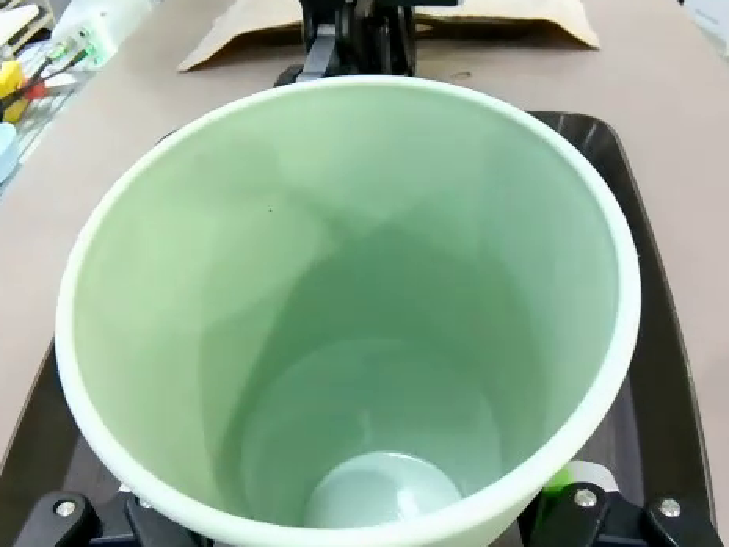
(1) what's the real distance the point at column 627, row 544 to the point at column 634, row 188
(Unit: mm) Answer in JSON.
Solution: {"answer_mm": 223}
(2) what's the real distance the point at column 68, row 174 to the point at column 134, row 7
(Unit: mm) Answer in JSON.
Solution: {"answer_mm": 539}
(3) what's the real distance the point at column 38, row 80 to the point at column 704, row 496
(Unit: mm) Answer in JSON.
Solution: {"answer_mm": 936}
